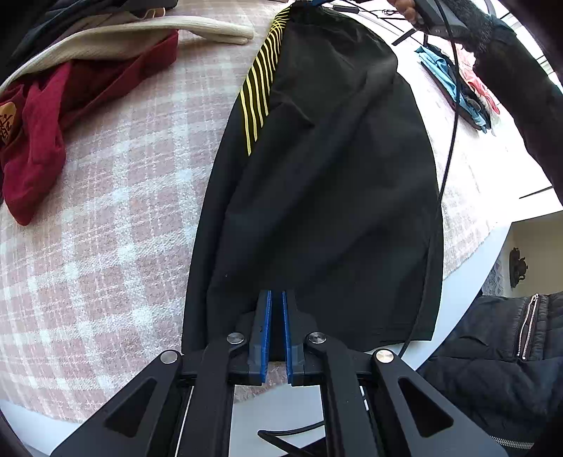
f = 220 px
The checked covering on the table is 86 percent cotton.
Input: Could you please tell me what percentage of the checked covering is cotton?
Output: The checked covering is 86 percent cotton.
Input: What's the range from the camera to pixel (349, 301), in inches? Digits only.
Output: 5.4
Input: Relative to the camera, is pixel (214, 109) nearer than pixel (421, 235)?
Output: yes
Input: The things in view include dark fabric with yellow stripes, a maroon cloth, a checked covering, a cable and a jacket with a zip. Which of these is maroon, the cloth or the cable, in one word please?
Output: Cloth
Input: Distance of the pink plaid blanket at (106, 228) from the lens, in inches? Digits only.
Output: 4.1
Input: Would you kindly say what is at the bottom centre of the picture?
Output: It is a dark two-fingered gripper with blue tips.
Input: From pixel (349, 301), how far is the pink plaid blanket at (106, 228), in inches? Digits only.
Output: 6.7
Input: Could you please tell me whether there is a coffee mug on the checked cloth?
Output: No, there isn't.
